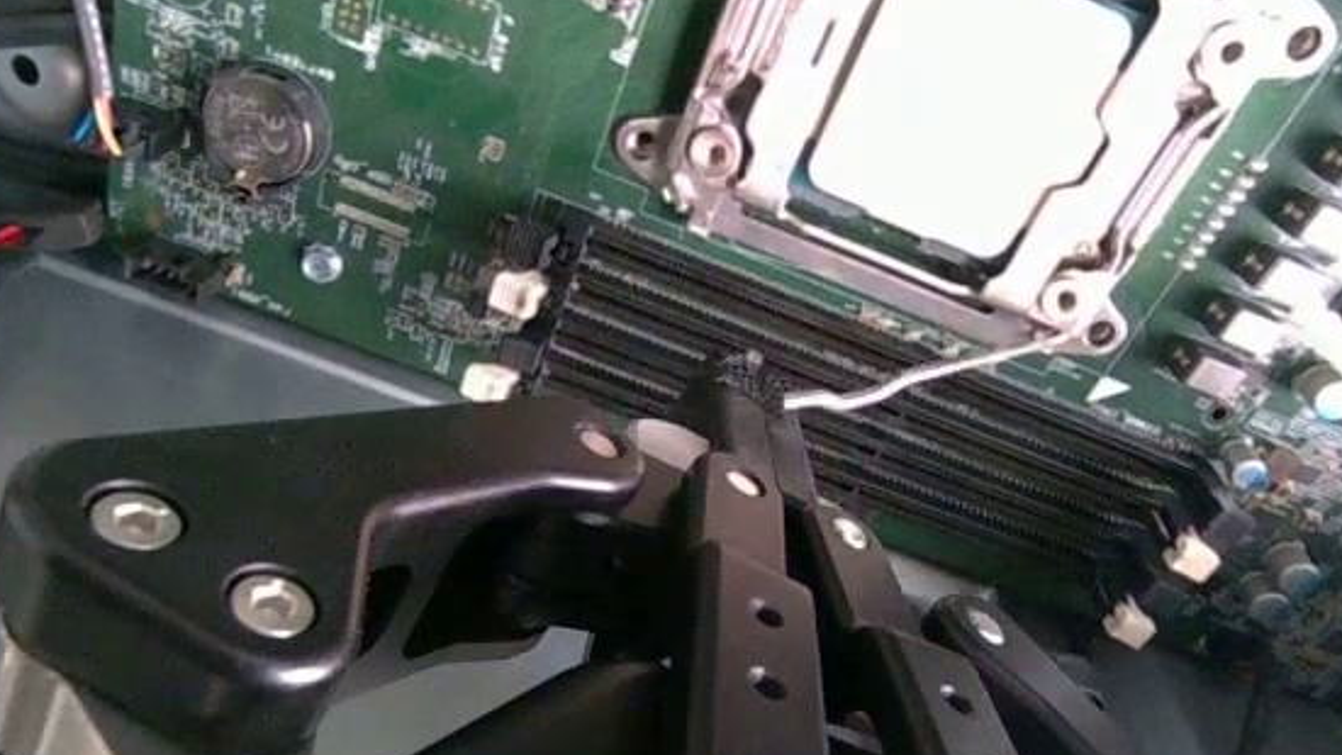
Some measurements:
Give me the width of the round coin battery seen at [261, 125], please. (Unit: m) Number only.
0.023

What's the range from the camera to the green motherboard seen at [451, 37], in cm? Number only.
16.8

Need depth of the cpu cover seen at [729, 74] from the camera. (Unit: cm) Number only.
16.1

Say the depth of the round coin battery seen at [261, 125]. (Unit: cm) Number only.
17.4

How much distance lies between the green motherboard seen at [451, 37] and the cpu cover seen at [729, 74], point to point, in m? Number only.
0.050

